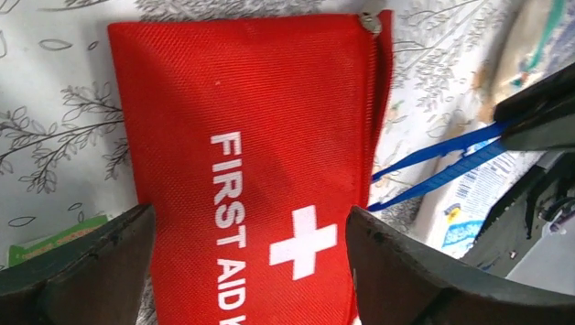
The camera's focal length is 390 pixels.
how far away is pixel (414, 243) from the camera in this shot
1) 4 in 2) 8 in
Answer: 1) 4 in
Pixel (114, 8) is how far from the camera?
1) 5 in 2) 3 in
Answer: 1) 5 in
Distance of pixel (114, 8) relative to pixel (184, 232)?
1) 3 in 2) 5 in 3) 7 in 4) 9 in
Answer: 1) 3 in
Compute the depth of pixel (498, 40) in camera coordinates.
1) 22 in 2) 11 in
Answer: 2) 11 in
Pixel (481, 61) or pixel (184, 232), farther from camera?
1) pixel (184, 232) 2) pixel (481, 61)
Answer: 2) pixel (481, 61)
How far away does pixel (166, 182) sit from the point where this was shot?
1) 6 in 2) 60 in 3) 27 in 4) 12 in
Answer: 1) 6 in
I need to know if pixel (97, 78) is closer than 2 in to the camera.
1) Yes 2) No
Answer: 2) No
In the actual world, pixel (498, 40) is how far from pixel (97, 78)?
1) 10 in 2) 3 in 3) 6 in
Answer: 1) 10 in
